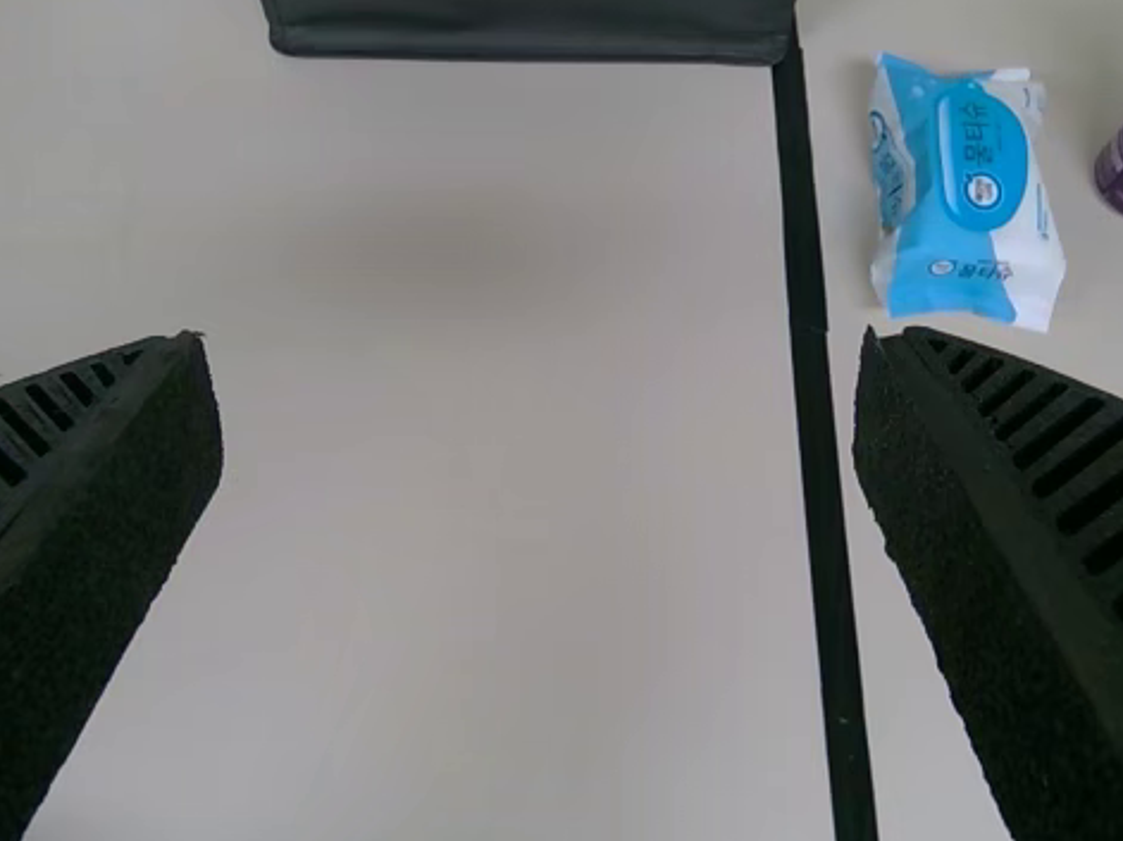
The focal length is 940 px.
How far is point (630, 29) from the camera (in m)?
0.524
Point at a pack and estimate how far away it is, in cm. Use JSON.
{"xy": [969, 244], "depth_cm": 43.4}
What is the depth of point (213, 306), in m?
0.467
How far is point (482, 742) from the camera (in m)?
0.386
